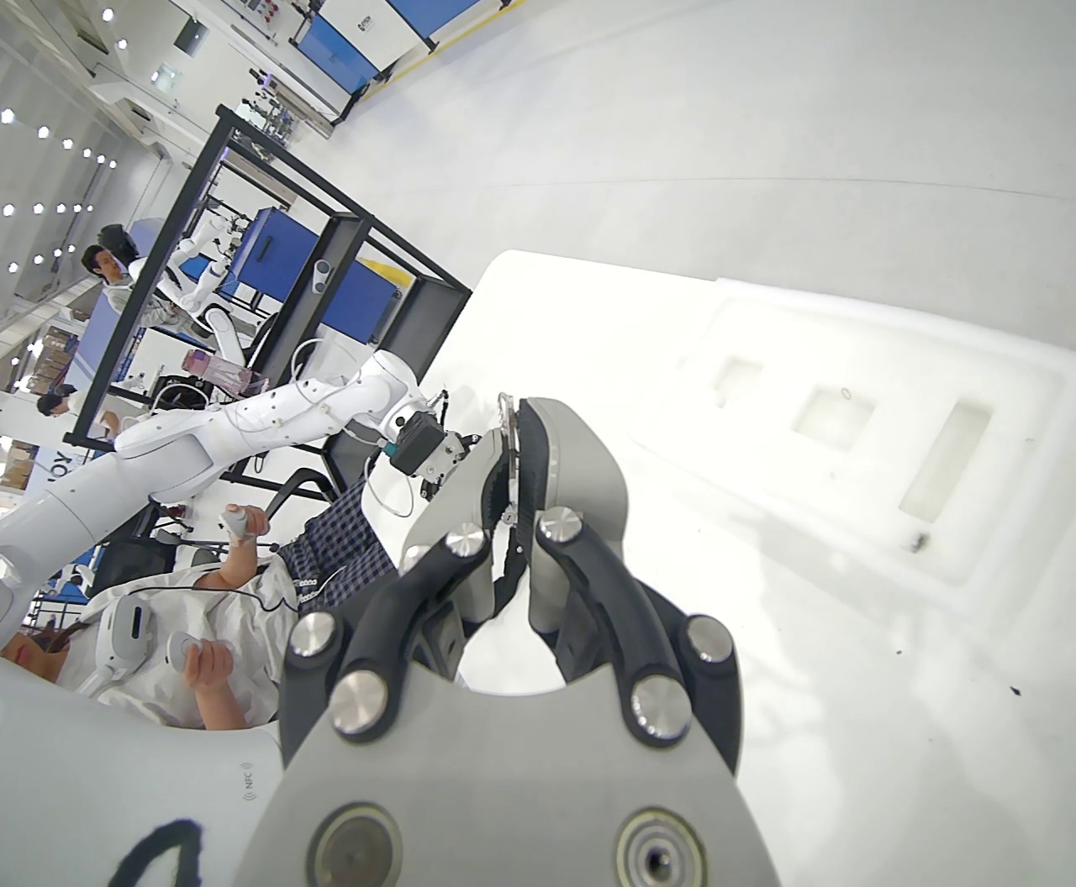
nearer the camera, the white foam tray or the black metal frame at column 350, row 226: the white foam tray
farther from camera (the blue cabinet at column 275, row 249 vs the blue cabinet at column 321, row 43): the blue cabinet at column 321, row 43
